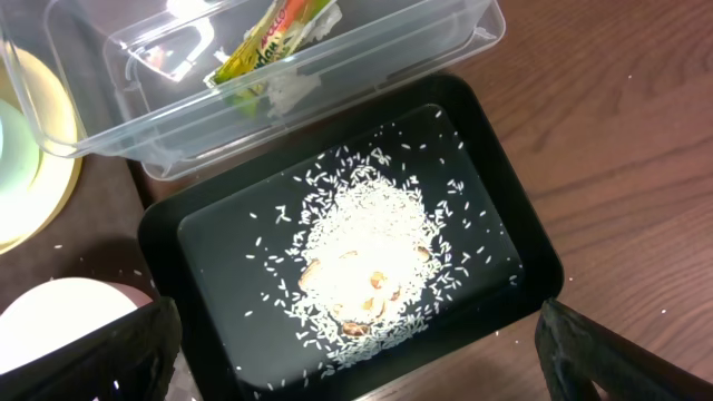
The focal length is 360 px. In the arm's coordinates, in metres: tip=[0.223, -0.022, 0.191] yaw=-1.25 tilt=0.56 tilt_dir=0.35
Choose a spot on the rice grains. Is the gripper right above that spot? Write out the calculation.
Rice grains: pixel (362, 262)
Where the gripper would land: (358, 273)
Error right in the image ~ 0.003 m
Error up in the image ~ 0.009 m
Image right, in the arm's axes = (cos(yaw), sin(yaw)) = (cos(-1.25), sin(-1.25)) = (0.315, -0.949)
Image up, in the arm's axes = (-sin(yaw), cos(yaw)) = (0.949, 0.315)
Move = error right * image right + error up * image up = 0.003 * (0.315, -0.949) + 0.009 * (0.949, 0.315) = (0.009, 0.000) m
Goal = tip + move = (0.223, -0.022) + (0.009, 0.000) = (0.232, -0.022) m
Distance to move = sqrt(0.009**2 + 0.000**2) = 0.009 m
Lined up (within 0.02 m)? 0.009 < 0.02, so yes
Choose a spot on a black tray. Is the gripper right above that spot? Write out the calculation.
Black tray: pixel (524, 238)
Where the gripper would land: (358, 273)
Error right in the image ~ 0.128 m
Error up in the image ~ 0.028 m
Image right, in the arm's axes = (cos(yaw), sin(yaw)) = (cos(-1.25), sin(-1.25)) = (0.315, -0.949)
Image up, in the arm's axes = (-sin(yaw), cos(yaw)) = (0.949, 0.315)
Move = error right * image right + error up * image up = 0.128 * (0.315, -0.949) + 0.028 * (0.949, 0.315) = (0.067, -0.113) m
Goal = tip + move = (0.223, -0.022) + (0.067, -0.113) = (0.290, -0.135) m
Distance to move = sqrt(0.067**2 + (-0.113)**2) = 0.131 m
Lined up (within 0.02 m)? 0.131 >= 0.02, so no
